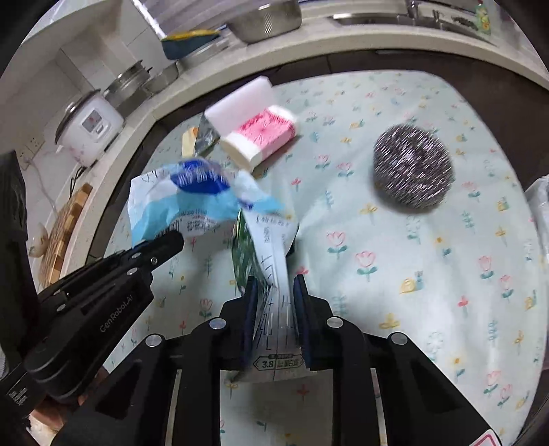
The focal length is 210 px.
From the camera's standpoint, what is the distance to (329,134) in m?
0.237

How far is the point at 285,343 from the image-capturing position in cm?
9.8

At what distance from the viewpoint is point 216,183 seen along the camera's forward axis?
15.0cm

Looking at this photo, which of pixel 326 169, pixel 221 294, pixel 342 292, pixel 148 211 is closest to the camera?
pixel 148 211

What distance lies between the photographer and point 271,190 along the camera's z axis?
0.227 meters

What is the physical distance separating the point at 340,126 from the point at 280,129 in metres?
0.078

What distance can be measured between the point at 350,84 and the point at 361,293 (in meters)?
0.331

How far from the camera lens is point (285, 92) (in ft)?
1.106

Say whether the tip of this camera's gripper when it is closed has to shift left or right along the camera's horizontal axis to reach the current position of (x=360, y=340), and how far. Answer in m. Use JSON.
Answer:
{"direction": "right", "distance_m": 0.030}

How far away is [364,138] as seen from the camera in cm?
21.3

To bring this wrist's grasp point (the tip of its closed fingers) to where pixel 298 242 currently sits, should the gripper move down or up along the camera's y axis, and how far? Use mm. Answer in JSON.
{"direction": "up", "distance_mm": 26}

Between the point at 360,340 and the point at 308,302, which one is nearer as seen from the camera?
the point at 360,340

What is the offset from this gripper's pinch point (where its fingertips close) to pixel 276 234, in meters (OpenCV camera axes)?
(-0.001, -0.034, 0.004)

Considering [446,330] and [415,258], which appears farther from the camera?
[415,258]

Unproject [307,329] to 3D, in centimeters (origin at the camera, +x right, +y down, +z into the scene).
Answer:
(1.3, 3.8, 7.6)

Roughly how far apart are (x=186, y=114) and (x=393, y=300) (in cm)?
62.0

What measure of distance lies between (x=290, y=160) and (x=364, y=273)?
6.01 inches

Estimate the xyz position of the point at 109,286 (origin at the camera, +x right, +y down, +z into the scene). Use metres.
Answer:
(-0.079, 0.026, 0.075)

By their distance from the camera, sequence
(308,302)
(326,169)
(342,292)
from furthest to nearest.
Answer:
(326,169) → (342,292) → (308,302)

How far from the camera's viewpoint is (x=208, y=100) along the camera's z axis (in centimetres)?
45.7

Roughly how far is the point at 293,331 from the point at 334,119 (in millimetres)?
256

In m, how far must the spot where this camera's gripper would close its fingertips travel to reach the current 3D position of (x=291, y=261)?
0.054

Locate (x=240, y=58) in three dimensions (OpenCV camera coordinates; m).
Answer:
(-0.085, -0.418, 0.386)

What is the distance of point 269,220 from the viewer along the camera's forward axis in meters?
0.138

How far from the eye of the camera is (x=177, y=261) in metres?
0.235

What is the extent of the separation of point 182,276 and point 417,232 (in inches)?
9.45

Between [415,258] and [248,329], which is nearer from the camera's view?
[248,329]
